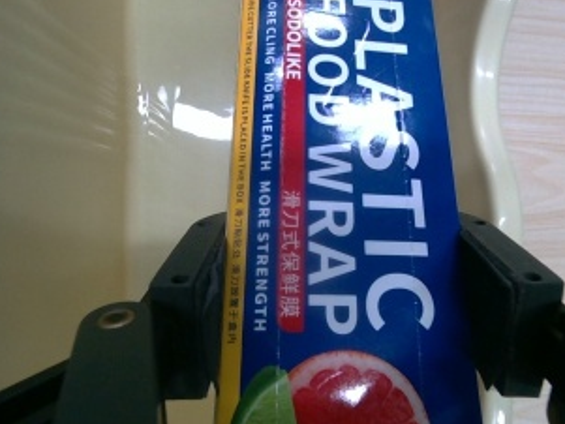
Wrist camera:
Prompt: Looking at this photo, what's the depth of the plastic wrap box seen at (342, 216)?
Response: 3.6 in

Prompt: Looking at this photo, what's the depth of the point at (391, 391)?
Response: 3.1 in

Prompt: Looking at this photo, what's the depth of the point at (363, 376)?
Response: 3.1 in

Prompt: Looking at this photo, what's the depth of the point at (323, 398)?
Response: 3.1 in

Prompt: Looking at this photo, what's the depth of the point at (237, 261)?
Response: 3.5 in

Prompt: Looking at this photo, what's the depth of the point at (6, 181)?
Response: 5.3 in

